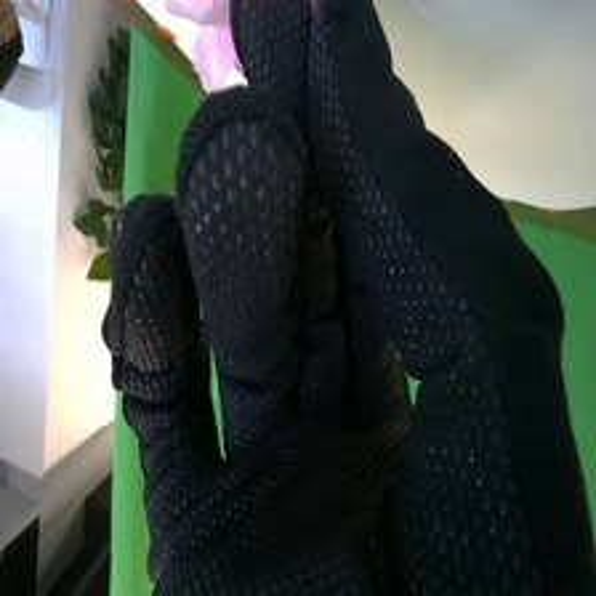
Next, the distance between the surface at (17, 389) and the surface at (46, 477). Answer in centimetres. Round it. 43
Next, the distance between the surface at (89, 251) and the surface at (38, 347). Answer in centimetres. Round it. 50
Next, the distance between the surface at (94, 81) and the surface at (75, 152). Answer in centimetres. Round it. 32
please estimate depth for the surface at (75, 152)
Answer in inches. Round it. 82
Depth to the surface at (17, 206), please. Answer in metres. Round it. 2.03
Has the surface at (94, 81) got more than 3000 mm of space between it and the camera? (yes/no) no
